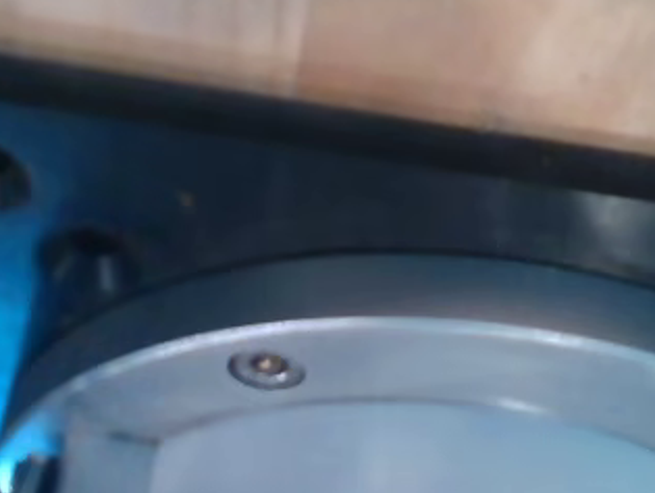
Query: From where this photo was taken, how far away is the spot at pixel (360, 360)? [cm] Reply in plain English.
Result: Somewhere near 14.1 centimetres.
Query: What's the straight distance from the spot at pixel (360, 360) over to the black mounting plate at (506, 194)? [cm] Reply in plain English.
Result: It comes to 2.6 centimetres.
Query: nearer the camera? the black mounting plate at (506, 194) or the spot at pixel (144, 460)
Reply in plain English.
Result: The black mounting plate at (506, 194) is nearer.
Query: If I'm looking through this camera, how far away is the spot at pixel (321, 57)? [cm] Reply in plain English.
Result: The spot at pixel (321, 57) sits about 12.3 centimetres away.
